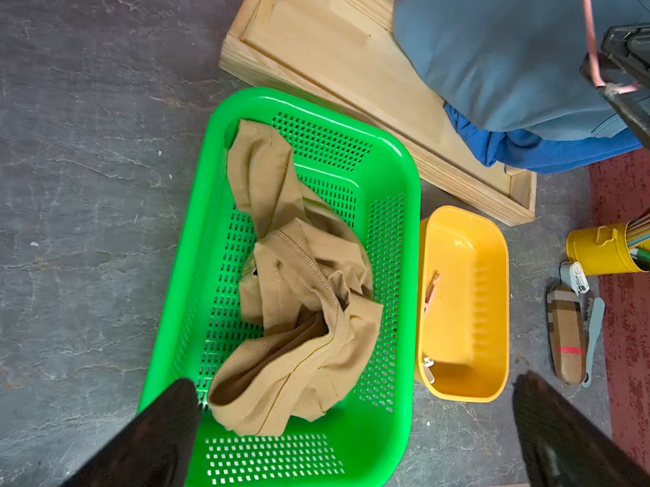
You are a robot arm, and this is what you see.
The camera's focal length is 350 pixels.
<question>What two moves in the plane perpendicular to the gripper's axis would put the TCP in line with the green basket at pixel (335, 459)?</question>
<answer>Shift 23 mm left and 310 mm down.</answer>
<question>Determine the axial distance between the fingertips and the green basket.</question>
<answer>The green basket: 147 mm.</answer>
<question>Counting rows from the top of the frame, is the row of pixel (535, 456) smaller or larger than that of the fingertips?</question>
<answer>The row number is larger for pixel (535, 456).</answer>
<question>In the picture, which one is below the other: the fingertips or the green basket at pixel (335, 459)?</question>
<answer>In the picture, the green basket at pixel (335, 459) is below the fingertips.</answer>
